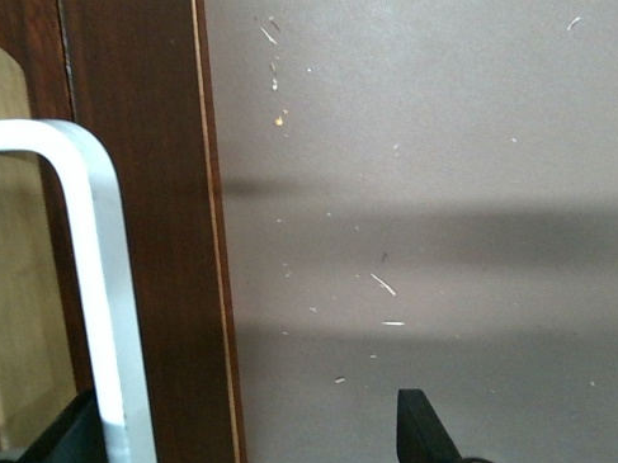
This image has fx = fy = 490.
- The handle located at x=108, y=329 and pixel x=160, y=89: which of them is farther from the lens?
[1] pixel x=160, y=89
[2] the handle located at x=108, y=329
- [1] pixel x=160, y=89
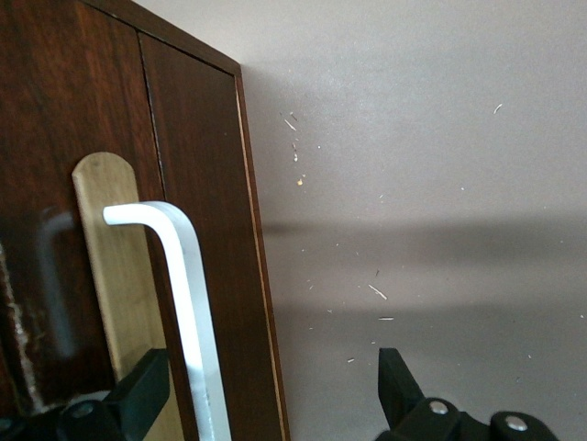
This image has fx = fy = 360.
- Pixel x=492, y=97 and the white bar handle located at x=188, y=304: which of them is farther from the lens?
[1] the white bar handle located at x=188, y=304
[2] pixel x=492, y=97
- [2] pixel x=492, y=97
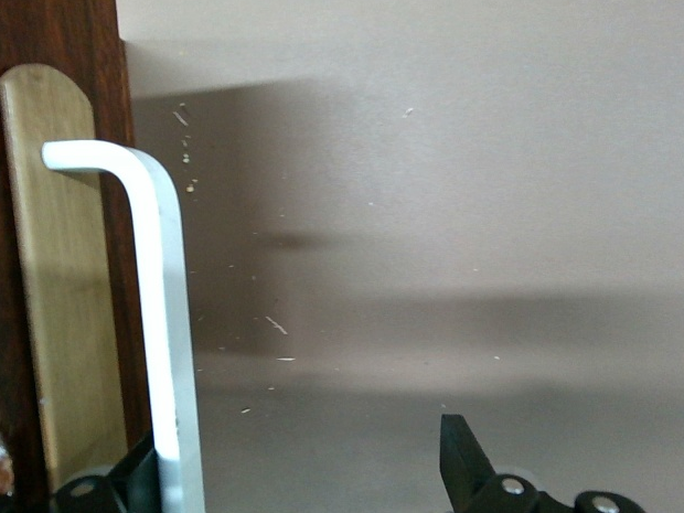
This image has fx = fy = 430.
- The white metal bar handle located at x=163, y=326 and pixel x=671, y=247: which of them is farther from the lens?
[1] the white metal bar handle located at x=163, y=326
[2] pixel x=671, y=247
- [2] pixel x=671, y=247
